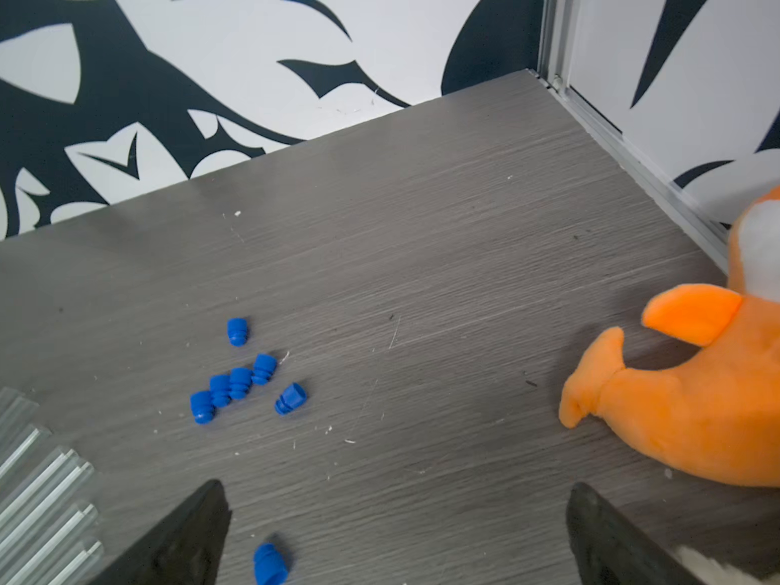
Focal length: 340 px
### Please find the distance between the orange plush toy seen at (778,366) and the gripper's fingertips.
My estimate: 0.170 m.

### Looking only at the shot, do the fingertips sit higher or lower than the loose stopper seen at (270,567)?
The fingertips are higher in the shot.

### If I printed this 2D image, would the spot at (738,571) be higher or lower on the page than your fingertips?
The spot at (738,571) is lower in the 2D image.

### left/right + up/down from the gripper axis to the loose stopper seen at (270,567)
The gripper should go 0.080 m to the left and 0.125 m down.

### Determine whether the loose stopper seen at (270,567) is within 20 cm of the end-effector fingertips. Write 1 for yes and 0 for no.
1

